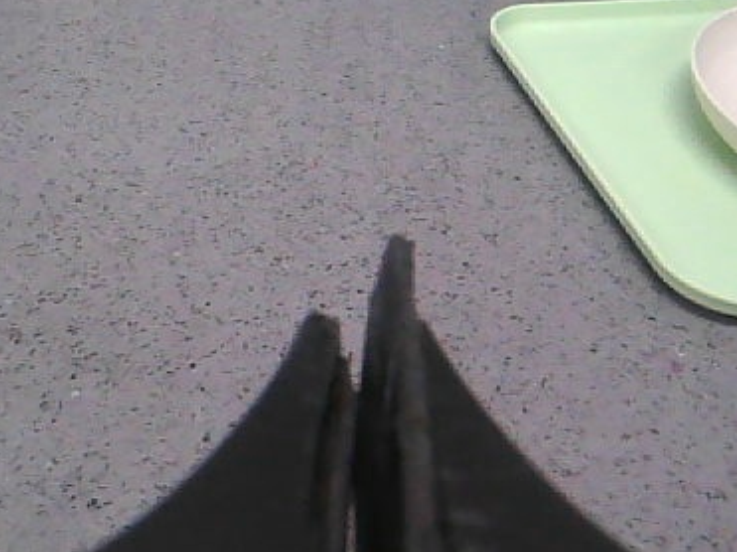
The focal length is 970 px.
### If you measured from the camera, would pixel <714, 445> or pixel <219, 12> be closer?
pixel <714, 445>

### Pixel <20, 165> is how far from the camera?
17.4 inches

### Depth estimate for pixel <736, 330>, please.
15.4 inches

### Camera distance of pixel <722, 461>?
13.5 inches

### So how far away from us is pixel <648, 24> in this picture?
23.3 inches

### How far apart, point to point, are pixel <219, 12> and pixel <714, 445>?
14.8 inches

